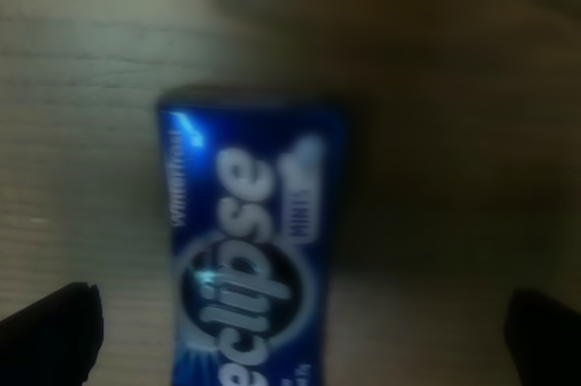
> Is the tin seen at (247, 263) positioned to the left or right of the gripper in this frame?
left
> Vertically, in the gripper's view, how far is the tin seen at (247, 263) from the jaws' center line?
up by 0.6 centimeters
